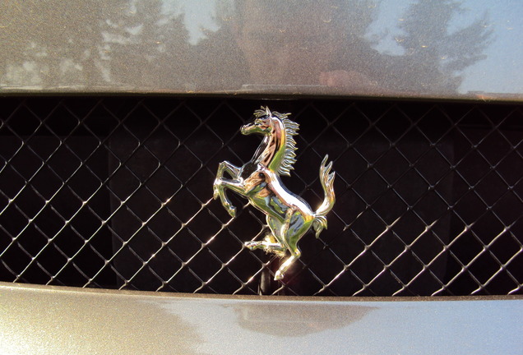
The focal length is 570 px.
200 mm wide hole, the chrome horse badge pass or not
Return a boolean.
true
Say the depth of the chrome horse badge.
Approximately 380 mm.
